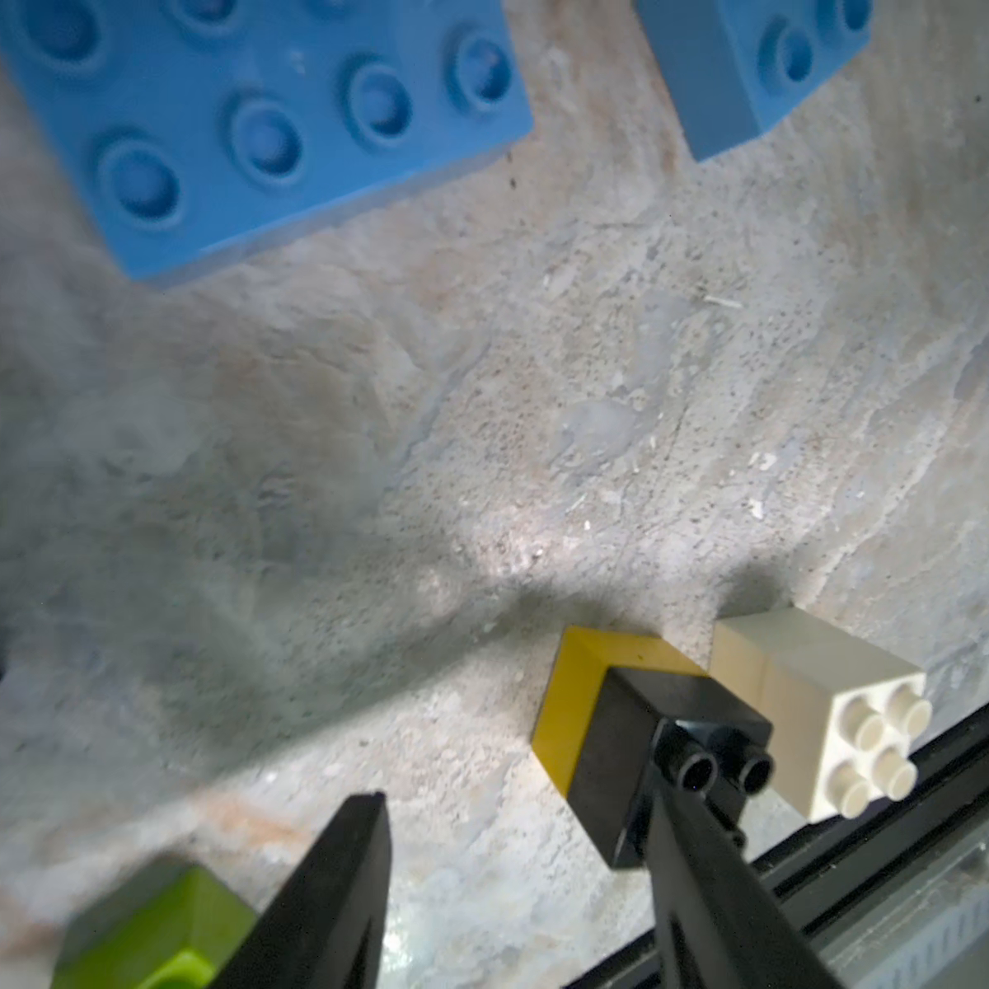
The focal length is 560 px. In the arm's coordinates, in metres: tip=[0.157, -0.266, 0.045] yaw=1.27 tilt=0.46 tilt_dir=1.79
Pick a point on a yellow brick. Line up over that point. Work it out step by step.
Yellow brick: at (571, 702)
Spot straight below the gripper: (455, 699)
Gap right in the image ≈ 0.024 m
Gap up in the image ≈ -0.001 m
Image right, in the arm's axes = (cos(yaw), sin(yaw)) = (cos(1.27), sin(1.27)) = (0.296, 0.955)
Image up, in the arm's axes = (-sin(yaw), cos(yaw)) = (-0.955, 0.296)
Move = gap right × image right + gap up × image up = 0.024 × (0.296, 0.955) + (-0.001) × (-0.955, 0.296) = (0.008, 0.023) m
Target = tip + move = (0.157, -0.266) + (0.008, 0.023) = (0.165, -0.243) m
Distance to move = √(0.008² + 0.023²) = 0.024 m
Lined up before moving (within 0.02 m)? 0.024 ≥ 0.02, so no
